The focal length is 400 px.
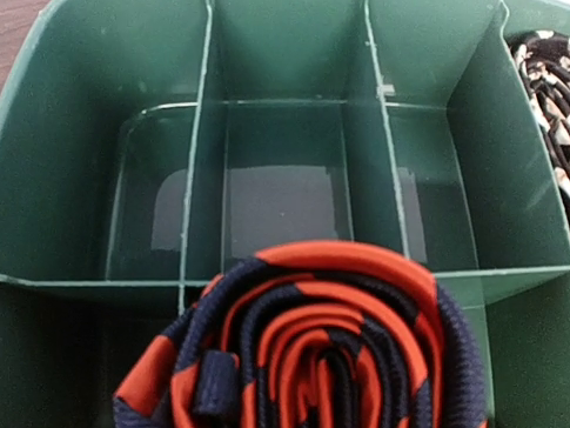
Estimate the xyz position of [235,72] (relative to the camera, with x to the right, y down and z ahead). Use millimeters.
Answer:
(-24, -69, 183)

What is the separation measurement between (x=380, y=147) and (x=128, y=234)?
11.7 cm

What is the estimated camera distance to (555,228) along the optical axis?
112mm

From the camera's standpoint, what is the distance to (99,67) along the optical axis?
6.38 inches

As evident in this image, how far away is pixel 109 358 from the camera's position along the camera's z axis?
0.496 feet

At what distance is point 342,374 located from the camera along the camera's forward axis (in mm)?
74

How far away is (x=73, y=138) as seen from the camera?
0.15m

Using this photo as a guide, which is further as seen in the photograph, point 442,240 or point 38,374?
point 442,240

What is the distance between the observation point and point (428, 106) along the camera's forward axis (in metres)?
0.20

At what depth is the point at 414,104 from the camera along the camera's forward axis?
20.2cm

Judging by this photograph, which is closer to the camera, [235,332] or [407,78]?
[235,332]

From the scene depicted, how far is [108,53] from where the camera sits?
0.16 metres

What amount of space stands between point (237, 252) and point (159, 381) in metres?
0.10

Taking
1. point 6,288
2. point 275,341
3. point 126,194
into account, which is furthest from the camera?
point 126,194

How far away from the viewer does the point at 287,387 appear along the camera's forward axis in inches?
2.85

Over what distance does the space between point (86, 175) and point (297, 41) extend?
11.0 centimetres

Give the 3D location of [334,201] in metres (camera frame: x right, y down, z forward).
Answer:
(0.022, -0.006, 0.179)

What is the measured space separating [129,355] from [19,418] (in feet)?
0.20

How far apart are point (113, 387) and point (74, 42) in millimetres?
145

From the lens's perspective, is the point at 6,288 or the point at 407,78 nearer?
the point at 6,288

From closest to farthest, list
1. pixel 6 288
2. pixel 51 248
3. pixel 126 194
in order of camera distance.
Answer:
pixel 6 288 → pixel 51 248 → pixel 126 194

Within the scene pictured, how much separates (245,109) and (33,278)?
128mm

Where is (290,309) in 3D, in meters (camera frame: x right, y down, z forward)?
(0.001, 0.019, 0.077)
